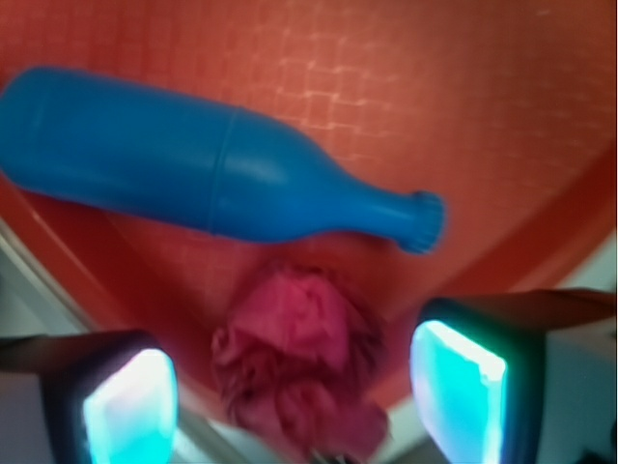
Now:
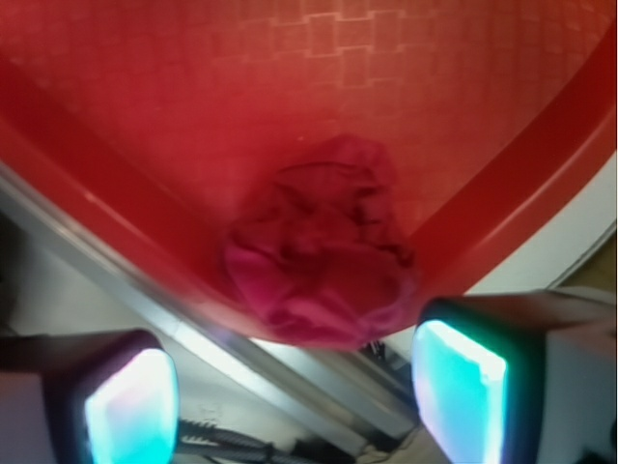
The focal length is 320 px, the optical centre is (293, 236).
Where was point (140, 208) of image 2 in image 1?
[127, 284]
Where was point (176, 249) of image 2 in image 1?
[153, 328]
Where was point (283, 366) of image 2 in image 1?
[230, 445]
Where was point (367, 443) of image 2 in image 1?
out of view
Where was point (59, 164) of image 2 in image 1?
[60, 235]
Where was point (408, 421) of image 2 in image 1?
out of view
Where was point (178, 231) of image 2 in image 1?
[157, 310]
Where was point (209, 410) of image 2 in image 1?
out of view
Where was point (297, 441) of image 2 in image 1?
out of view
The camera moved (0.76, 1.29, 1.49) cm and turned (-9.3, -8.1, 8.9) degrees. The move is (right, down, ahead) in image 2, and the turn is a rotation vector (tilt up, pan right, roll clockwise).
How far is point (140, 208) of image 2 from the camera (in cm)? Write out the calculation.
Match in image 1: (127, 284)
Lens distortion: small
Corrected for the turn = (127, 284) rotated by (9.3, 8.1, -8.9) degrees = (188, 250)
Disparity in x = 188 - 140 = 48 px
Pixels from centre = 188 - 293 = -105 px
Depth = (focal length * move right - pixels from centre * move ahead) / disparity = (320 * 0.76 - (-105) * 1.49) / 48 = (243.2 - (-156.45)) / 48 = 399.65 / 48 = 8.3 cm
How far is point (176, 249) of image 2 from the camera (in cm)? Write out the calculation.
Match in image 1: (153, 328)
Lens distortion: small
Corrected for the turn = (153, 328) rotated by (9.3, 8.1, -8.9) degrees = (218, 286)
Disparity in x = 218 - 176 = 42 px
Pixels from centre = 218 - 293 = -75 px
Depth = (focal length * move right - pixels from centre * move ahead) / disparity = (320 * 0.76 - (-75) * 1.49) / 42 = (243.2 - (-111.75)) / 42 = 354.95 / 42 = 8.5 cm
